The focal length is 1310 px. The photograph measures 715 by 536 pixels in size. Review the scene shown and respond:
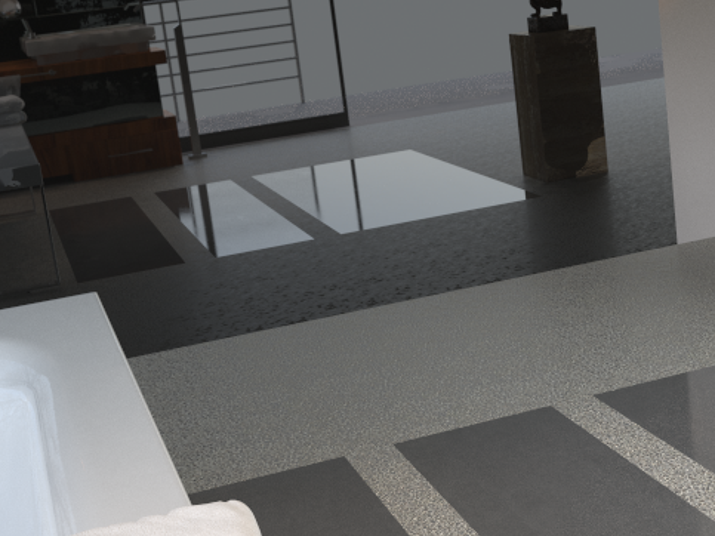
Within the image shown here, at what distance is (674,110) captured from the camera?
461cm

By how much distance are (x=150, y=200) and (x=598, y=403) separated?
1.63 m

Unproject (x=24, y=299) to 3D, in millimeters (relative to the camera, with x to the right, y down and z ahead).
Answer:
(-1012, 95, 4119)

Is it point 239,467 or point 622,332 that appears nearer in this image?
point 239,467

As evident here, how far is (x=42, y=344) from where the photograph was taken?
2615 millimetres

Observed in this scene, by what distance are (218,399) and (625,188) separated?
1.73m

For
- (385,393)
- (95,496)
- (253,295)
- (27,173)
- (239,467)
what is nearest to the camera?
(95,496)

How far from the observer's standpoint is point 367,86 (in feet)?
14.1

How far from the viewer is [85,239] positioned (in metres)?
4.13

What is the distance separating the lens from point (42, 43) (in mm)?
3982

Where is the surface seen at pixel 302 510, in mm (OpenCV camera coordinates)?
(-117, 529, 2921)

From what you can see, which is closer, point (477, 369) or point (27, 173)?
point (477, 369)

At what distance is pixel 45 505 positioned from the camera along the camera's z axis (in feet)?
6.25

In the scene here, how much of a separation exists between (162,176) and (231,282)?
16.1 inches

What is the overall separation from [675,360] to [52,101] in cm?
199

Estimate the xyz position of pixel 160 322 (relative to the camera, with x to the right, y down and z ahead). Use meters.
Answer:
(-0.62, 0.17, 4.25)

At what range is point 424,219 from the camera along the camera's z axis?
443 centimetres

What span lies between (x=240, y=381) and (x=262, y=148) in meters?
0.80

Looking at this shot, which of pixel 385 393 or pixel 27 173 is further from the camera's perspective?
pixel 27 173

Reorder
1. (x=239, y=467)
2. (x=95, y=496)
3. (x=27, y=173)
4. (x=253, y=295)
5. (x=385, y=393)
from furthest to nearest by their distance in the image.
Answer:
(x=253, y=295), (x=27, y=173), (x=385, y=393), (x=239, y=467), (x=95, y=496)

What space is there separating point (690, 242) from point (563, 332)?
1.07m

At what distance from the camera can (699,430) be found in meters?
3.03

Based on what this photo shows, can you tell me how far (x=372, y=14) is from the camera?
424cm
